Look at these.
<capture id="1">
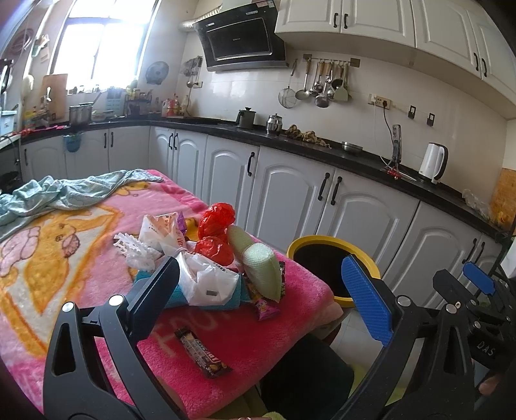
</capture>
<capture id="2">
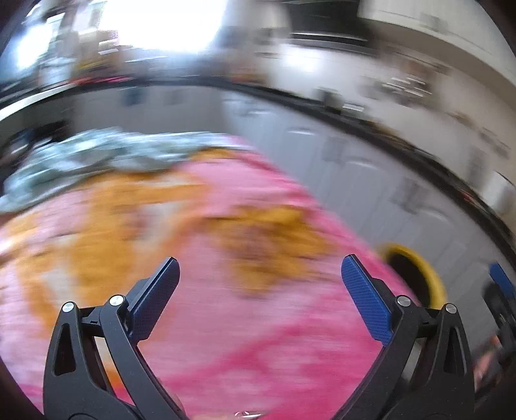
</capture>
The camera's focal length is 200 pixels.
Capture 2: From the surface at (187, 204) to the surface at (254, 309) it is 21.7 cm.
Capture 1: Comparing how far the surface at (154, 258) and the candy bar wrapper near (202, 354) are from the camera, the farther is the surface at (154, 258).
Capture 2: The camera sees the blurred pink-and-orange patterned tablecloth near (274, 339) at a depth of 18.5 cm.
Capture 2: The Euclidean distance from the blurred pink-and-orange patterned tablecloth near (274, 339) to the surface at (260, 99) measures 134.0 cm.
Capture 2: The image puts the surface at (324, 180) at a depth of 98.8 cm.
